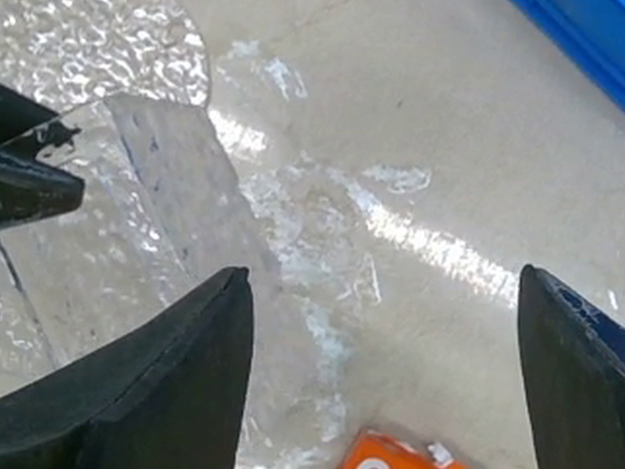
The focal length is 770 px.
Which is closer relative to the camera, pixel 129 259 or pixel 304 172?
pixel 129 259

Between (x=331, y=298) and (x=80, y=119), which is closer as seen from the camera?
(x=80, y=119)

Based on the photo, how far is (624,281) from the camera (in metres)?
0.36

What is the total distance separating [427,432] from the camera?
357 mm

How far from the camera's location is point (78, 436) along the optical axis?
0.07 m

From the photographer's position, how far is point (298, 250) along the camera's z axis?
1.214 ft

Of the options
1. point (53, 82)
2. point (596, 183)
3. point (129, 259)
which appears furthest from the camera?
point (53, 82)

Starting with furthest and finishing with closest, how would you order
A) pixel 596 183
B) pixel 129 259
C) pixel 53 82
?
pixel 53 82 > pixel 596 183 > pixel 129 259

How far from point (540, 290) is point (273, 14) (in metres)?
0.29

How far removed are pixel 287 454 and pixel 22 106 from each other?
0.21m

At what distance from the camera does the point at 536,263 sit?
0.36 m

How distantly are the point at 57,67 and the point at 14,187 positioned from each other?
0.674 feet

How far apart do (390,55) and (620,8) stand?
12.1 centimetres

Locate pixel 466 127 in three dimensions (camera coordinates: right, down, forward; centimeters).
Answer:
(7.5, -5.3, 36.9)

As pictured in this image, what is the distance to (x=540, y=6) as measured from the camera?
14.00 inches

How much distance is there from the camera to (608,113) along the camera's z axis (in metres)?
0.36

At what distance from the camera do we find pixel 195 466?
10.9 cm

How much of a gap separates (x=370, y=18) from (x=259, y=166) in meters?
0.09

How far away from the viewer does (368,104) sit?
374 millimetres

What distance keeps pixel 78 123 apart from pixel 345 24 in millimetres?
197

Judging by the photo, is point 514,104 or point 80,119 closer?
point 80,119

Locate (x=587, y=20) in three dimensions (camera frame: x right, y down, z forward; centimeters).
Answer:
(12.4, -9.7, 33.1)

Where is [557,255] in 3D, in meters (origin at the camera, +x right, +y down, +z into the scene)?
(0.118, 0.010, 0.360)
